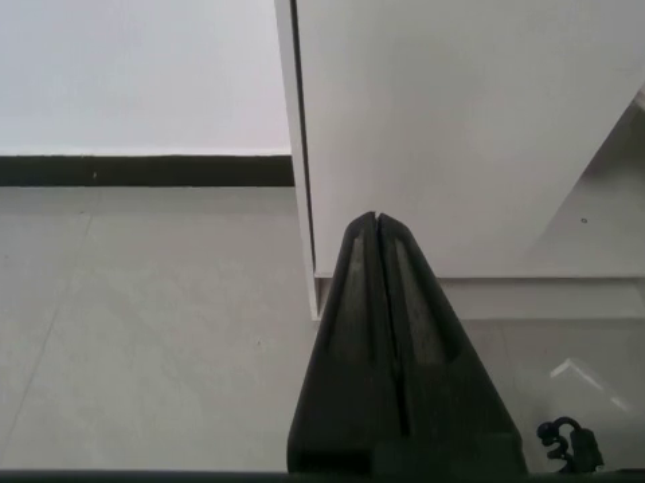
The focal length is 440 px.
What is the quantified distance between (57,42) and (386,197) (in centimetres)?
46.3

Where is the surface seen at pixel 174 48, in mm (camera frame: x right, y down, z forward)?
(-185, -239, 550)

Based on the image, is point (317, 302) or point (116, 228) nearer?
point (317, 302)

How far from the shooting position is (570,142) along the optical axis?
33.1 centimetres

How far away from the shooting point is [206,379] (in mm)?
572

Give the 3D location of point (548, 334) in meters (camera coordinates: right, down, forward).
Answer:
(0.318, 0.131, 0.599)

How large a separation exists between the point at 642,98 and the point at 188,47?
485 millimetres

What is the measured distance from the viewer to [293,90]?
29.5 cm

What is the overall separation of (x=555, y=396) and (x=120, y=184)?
71.8 centimetres

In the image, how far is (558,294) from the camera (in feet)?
2.01

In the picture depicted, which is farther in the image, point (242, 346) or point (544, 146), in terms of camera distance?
point (242, 346)

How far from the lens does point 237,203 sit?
0.72m

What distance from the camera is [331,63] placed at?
0.28m

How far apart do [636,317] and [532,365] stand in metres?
0.18

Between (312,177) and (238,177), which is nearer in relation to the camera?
(312,177)

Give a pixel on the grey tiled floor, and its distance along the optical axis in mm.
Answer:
(101, 309), 626 mm

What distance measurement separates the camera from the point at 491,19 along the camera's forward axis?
256mm

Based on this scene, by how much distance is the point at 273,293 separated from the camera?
25.07 inches
